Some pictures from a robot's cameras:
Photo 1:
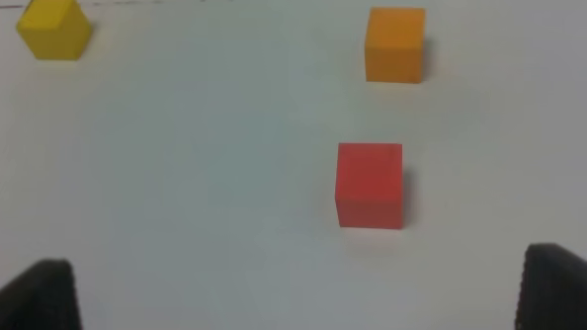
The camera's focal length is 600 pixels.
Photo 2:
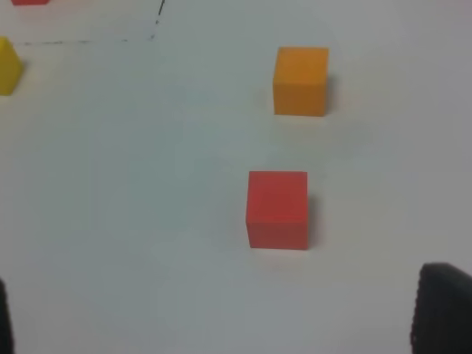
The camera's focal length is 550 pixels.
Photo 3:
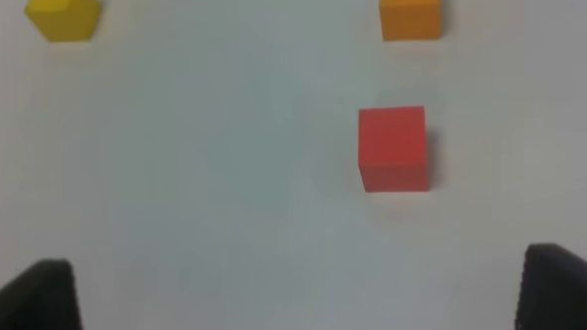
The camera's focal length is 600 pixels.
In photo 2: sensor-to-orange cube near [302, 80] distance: 42.9 centimeters
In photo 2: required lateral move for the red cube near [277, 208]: Right
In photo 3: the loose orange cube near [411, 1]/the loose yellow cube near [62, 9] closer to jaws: The loose orange cube
